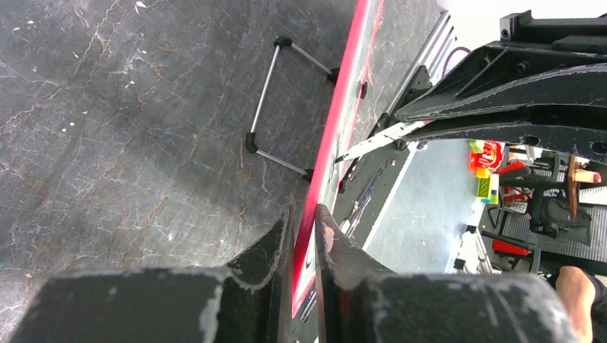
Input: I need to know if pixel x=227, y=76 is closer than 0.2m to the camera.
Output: nope
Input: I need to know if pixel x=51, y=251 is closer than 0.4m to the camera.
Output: yep
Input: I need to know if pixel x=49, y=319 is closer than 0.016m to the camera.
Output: nope
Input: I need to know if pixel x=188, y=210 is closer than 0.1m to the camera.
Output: nope
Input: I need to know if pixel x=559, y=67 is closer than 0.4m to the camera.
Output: yep
